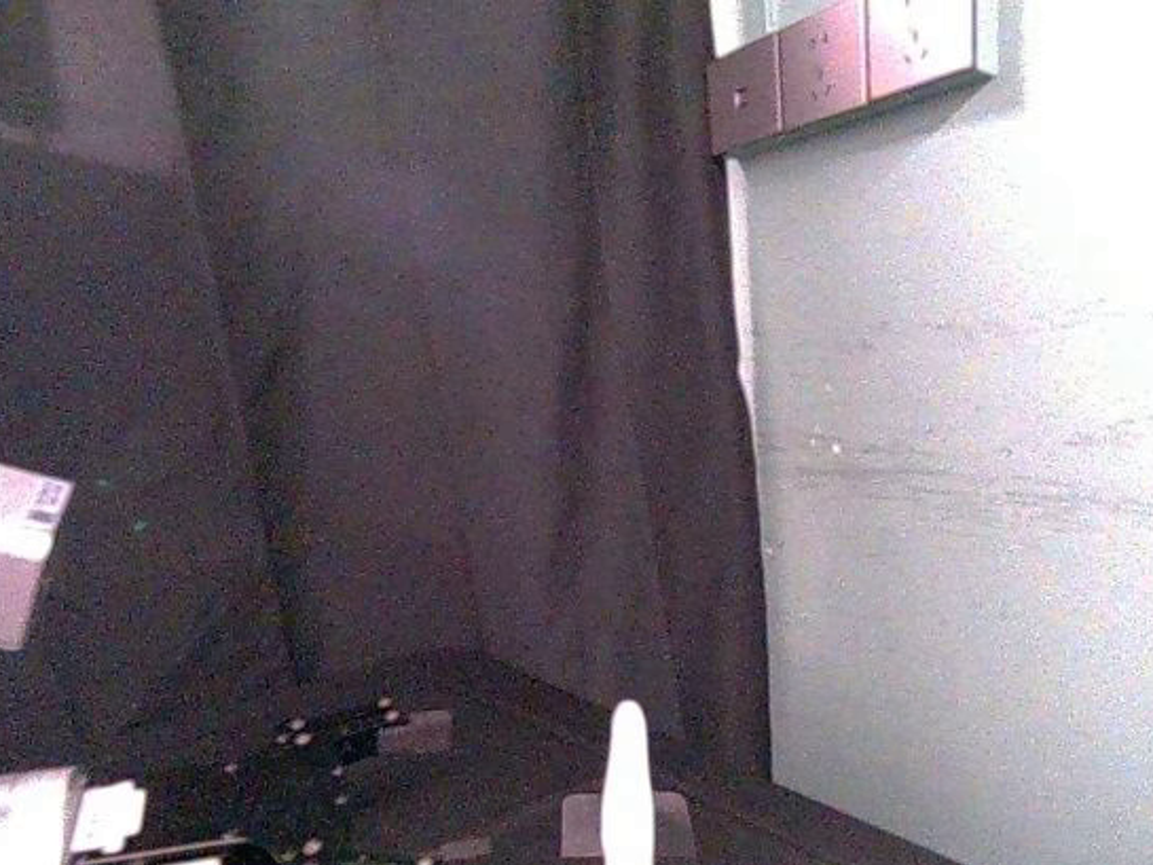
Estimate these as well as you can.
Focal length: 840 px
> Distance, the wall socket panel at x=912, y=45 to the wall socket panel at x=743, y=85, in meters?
The Euclidean distance from the wall socket panel at x=912, y=45 to the wall socket panel at x=743, y=85 measures 0.172 m.
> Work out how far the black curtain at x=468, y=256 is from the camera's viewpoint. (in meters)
The depth of the black curtain at x=468, y=256 is 0.797 m.
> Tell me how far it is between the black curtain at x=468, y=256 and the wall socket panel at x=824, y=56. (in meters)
The distance from the black curtain at x=468, y=256 to the wall socket panel at x=824, y=56 is 0.358 m.
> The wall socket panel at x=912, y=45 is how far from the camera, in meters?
As far as I can tell, the wall socket panel at x=912, y=45 is 0.649 m from the camera.
